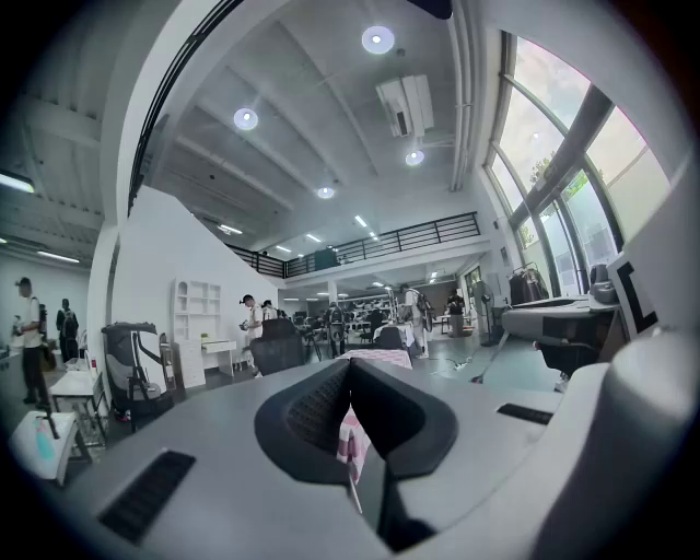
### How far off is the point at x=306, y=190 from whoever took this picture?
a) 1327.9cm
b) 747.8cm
b) 747.8cm

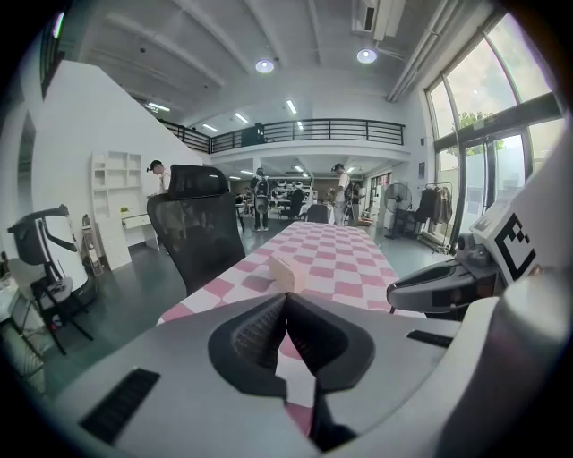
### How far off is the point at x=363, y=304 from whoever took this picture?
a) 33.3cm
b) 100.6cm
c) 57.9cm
a) 33.3cm

